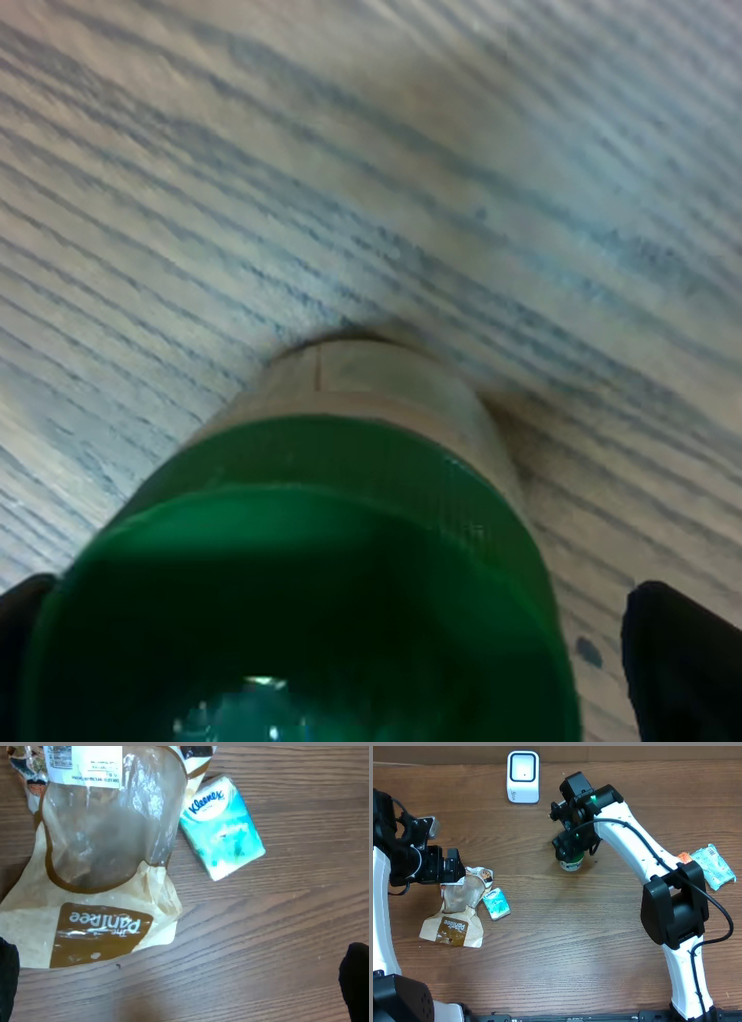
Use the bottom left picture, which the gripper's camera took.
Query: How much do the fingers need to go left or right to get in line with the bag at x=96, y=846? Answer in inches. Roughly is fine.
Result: 2 inches to the left.
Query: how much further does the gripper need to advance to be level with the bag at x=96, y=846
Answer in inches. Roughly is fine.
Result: Approximately 6 inches.
